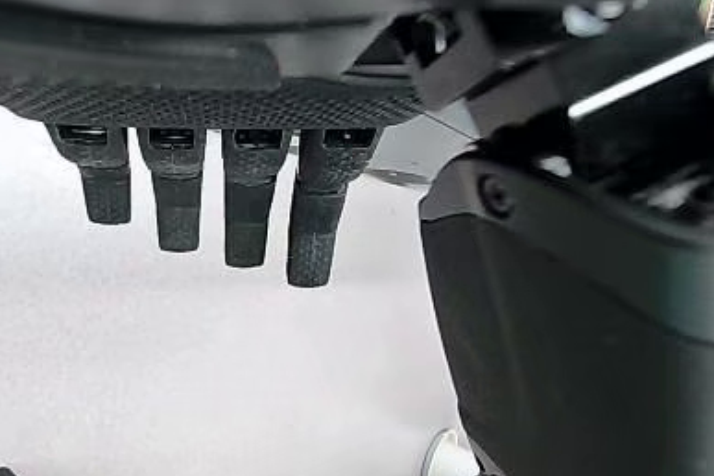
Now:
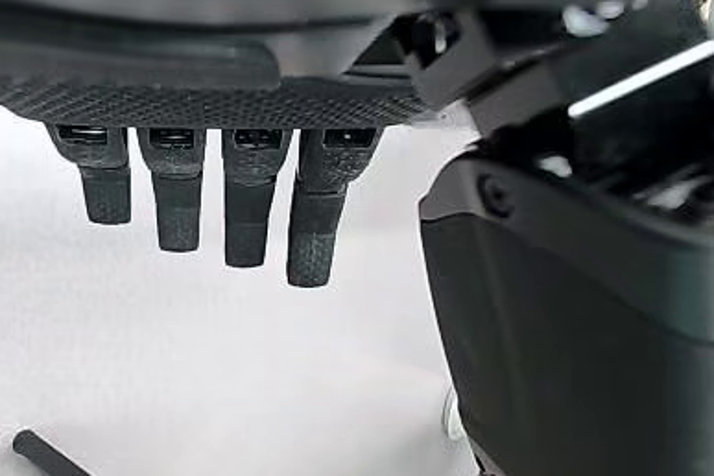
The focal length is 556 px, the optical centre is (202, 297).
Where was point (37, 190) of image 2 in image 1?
[38, 226]
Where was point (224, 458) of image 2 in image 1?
out of view
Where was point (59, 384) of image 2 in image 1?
[42, 422]
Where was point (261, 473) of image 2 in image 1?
out of view
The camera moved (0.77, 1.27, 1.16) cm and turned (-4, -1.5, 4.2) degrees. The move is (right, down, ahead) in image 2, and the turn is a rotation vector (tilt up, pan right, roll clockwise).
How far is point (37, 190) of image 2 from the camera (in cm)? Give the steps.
Same point in image 1: (38, 226)
Lens distortion: small
Corrected for the turn = (38, 226) rotated by (4, 1.5, -4.2) degrees = (46, 199)
Parallax in x = 46 - 37 = 9 px, too small to triangulate
Depth by eye ≈ 67.3 cm
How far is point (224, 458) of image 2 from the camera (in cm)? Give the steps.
Same point in image 1: out of view, so can't triangulate
Depth by eye ≈ 104.4 cm
